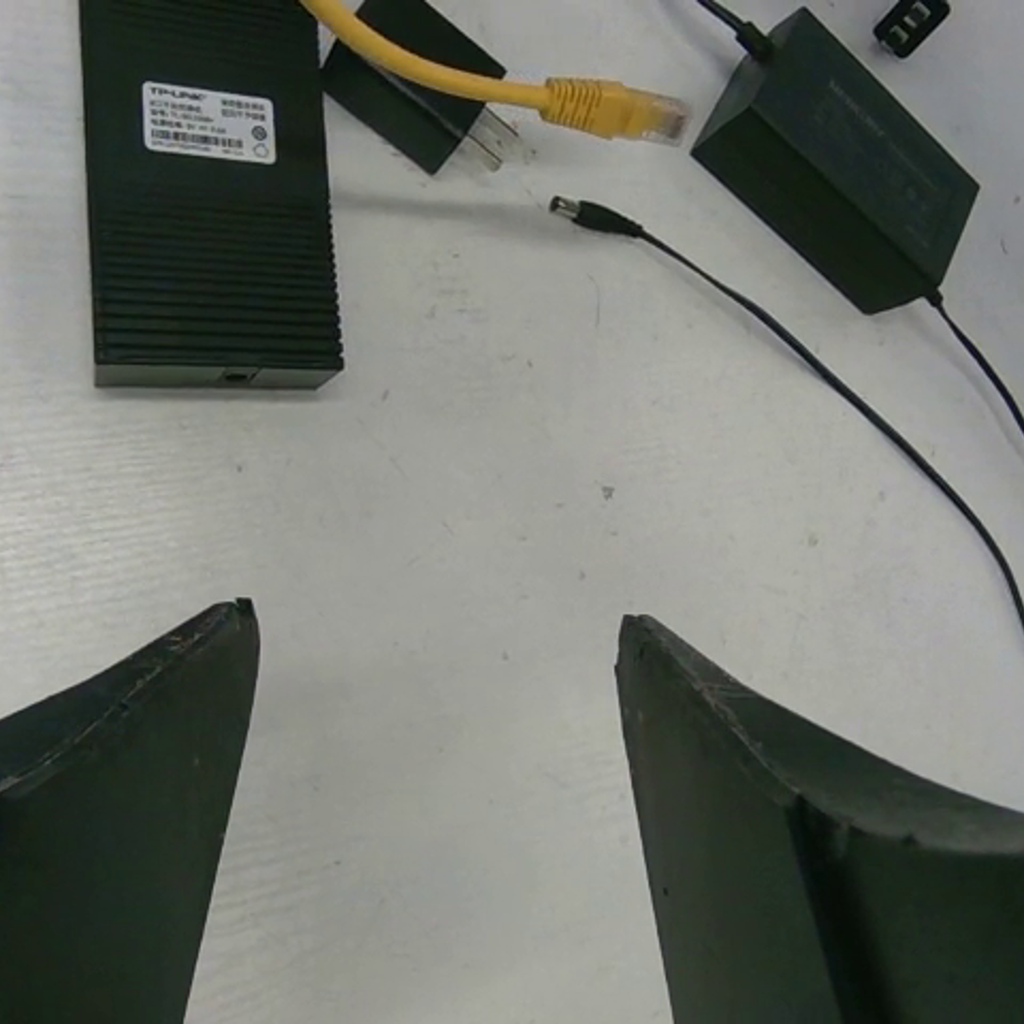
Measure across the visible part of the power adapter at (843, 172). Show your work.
Physical size ≈ 6.4 cm
Edges: (781, 234), (905, 111)
Apparent size = √((905 − 781)² + (234 − 111)²) = 175 px
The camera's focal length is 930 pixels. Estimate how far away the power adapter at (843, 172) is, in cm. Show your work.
Depth = focal length × physical size / apparent size = 930 × 6.4 / 175 = 34.0 cm
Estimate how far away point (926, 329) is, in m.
0.399
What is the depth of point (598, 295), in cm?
33.2
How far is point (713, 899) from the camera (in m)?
0.090
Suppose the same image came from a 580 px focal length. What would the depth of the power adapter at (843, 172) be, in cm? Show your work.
Depth = focal length × physical size / apparent size = 580 × 6.4 / 175 = 21.2 cm
